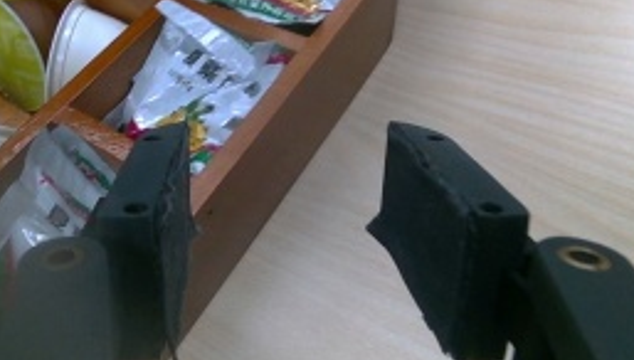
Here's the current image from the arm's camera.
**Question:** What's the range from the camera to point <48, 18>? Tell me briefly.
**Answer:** Measured from the camera, point <48, 18> is 20.7cm away.

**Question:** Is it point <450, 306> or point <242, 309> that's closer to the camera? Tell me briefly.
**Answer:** In the depth comparison of point <450, 306> and point <242, 309>, the closer one is point <450, 306>.

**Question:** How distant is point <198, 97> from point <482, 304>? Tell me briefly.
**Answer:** From point <482, 304> to point <198, 97> it is 12.3cm.

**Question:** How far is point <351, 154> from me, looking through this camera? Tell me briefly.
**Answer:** Point <351, 154> has a depth from the camera of 21.9cm.

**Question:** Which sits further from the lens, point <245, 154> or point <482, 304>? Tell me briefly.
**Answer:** Given point <482, 304> and point <245, 154>, the farther one from the lens is point <245, 154>.

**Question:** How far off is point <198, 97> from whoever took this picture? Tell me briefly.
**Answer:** From the lens, point <198, 97> is about 17.6cm away.

